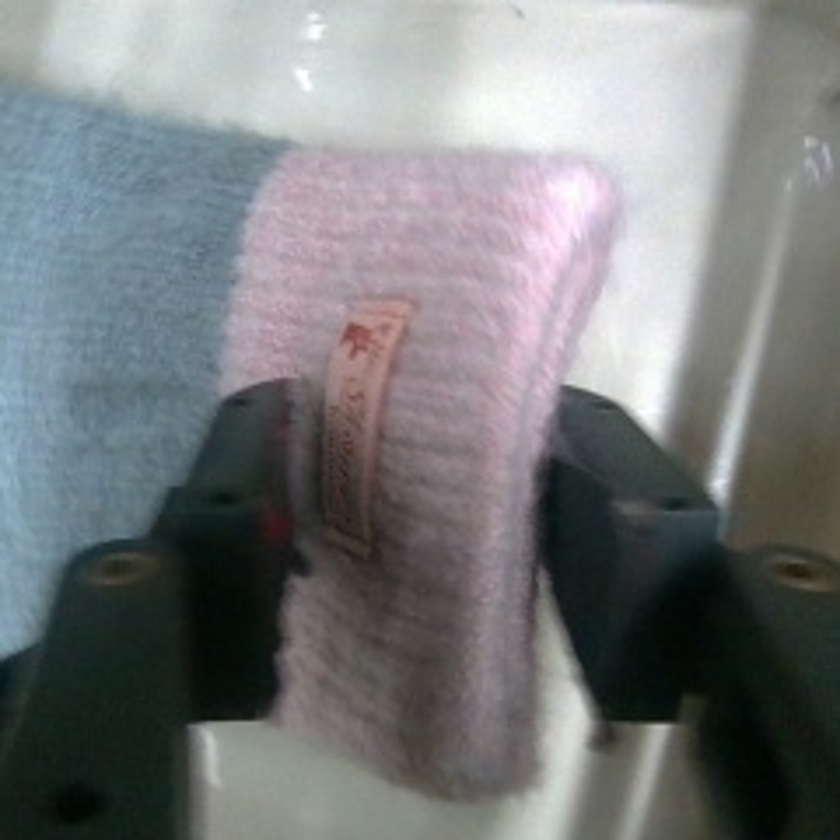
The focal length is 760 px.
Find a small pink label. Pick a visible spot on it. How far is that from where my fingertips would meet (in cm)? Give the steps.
Where the fingertips would meet: at (407, 471), depth ~ 11.4 cm
Small pink label: at (365, 348), depth ~ 11.3 cm
Ahead = object depth - fingertip depth = 11.3 - 11.4 = -0.1 cm
Right of the fingertips ~ -0.6 cm
Down from the fingertips ~ -1.8 cm
Total distance = sqrt(ahead**2 + right**2 + down**2) = sqrt((-0.1)**2 + (-0.6)**2 + (-1.8)**2) = 1.9 cm
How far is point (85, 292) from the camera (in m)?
0.139
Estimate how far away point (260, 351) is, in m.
0.125
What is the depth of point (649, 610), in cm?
7.4
